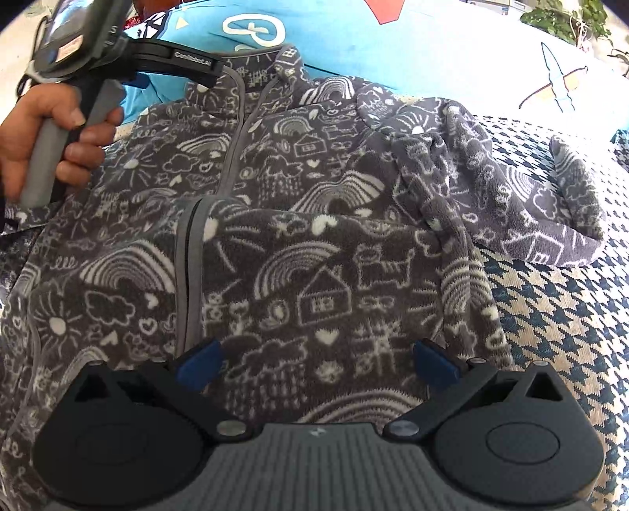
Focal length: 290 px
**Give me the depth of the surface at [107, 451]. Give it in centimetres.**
3.9

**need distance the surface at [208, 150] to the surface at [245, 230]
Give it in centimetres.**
13.8

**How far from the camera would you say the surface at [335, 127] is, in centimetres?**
25.6

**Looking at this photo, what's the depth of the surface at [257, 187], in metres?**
0.219

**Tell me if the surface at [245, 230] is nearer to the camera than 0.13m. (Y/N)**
N

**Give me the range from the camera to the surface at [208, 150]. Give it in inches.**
9.9

